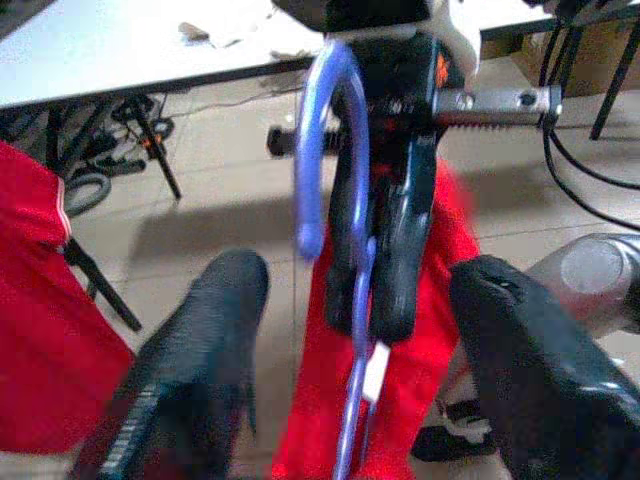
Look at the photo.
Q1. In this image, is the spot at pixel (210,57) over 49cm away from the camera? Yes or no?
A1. Yes

